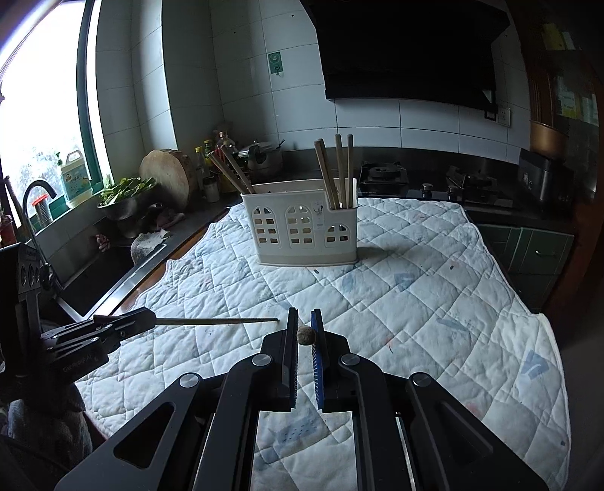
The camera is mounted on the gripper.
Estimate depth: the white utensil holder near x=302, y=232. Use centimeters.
40.2
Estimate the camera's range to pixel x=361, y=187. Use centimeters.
89.1
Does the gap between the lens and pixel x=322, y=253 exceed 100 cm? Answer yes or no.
no
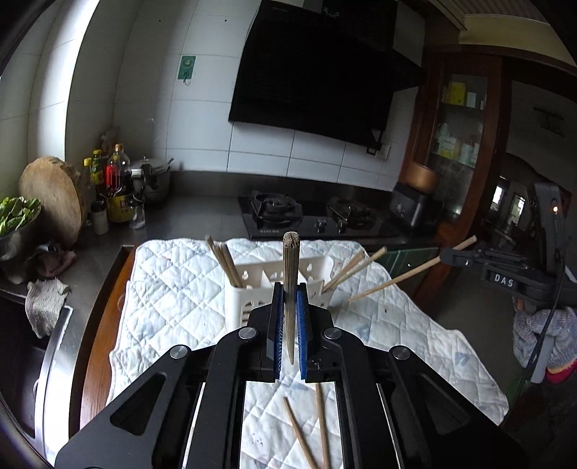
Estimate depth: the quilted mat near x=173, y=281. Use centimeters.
46.5
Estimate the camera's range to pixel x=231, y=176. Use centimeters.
110.9
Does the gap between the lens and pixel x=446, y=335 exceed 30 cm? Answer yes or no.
yes
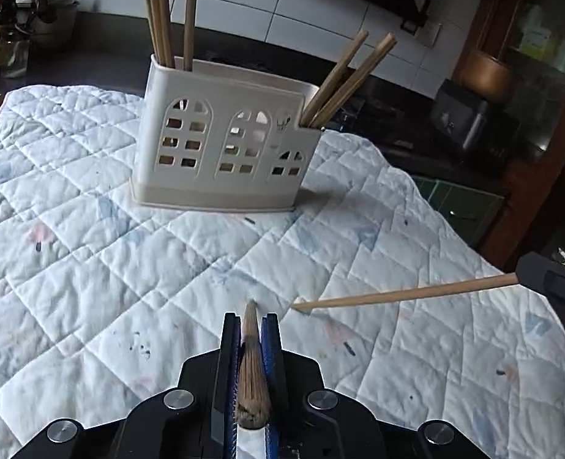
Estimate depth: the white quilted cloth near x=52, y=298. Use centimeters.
23.9
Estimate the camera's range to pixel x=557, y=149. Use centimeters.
105.7
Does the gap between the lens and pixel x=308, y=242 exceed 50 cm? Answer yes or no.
no
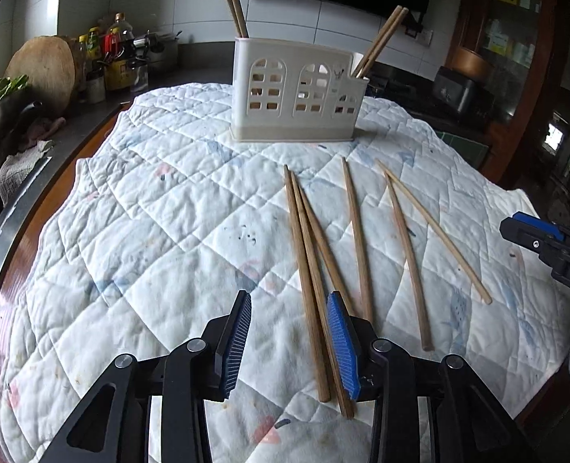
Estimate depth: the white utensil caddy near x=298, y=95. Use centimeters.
29.8
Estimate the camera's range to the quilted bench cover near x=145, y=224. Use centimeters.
20.6
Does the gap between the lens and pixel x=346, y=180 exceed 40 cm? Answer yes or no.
no
